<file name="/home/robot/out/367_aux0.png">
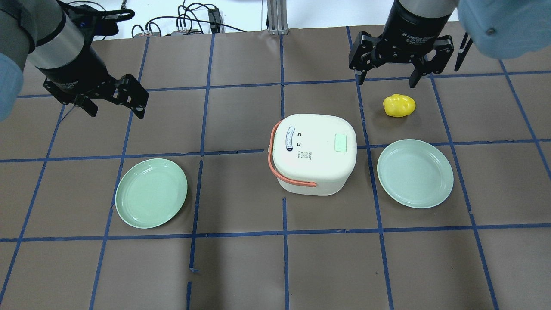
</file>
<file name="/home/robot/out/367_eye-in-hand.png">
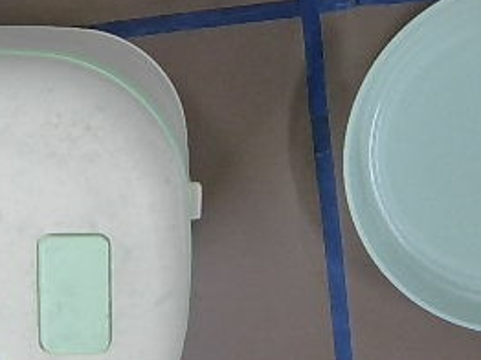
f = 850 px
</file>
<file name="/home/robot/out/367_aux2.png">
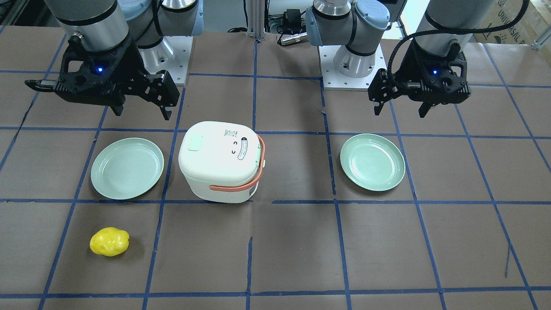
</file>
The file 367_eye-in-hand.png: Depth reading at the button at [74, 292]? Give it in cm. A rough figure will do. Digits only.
30
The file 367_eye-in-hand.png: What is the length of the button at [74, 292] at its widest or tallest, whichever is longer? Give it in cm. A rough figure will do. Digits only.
4
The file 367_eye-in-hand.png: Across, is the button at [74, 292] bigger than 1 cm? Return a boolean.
True
